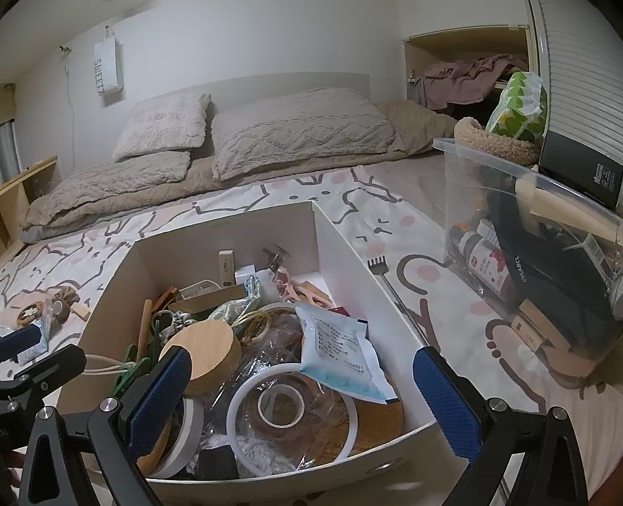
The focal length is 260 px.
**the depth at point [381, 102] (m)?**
It's about 1.119 metres away.

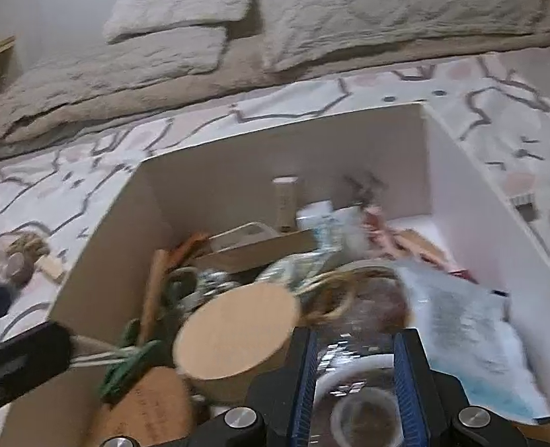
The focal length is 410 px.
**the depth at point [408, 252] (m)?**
It's about 0.314 metres away.

